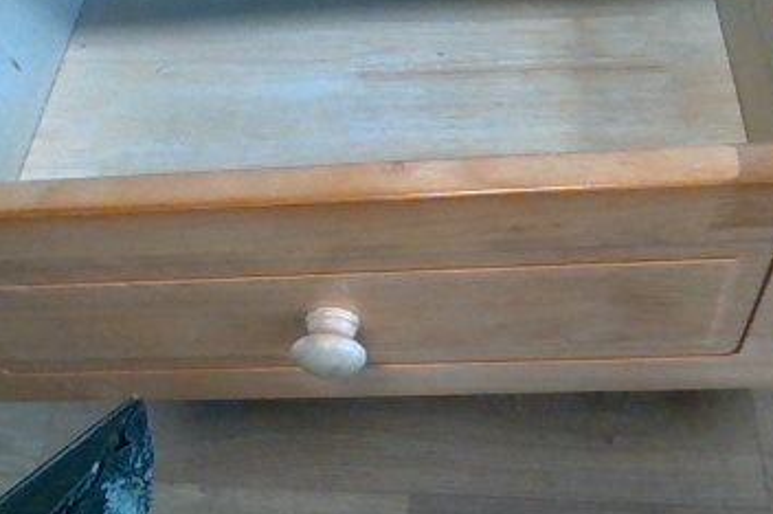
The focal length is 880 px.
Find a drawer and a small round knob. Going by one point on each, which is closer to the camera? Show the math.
Drawer: pixel (378, 240), depth ≈ 26.3 cm
Small round knob: pixel (328, 339), depth ≈ 29.9 cm
Comparison: 26.3 < 29.9
Closer: drawer
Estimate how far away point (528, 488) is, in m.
0.60
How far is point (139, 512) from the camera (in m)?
0.10
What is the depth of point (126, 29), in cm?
45.6
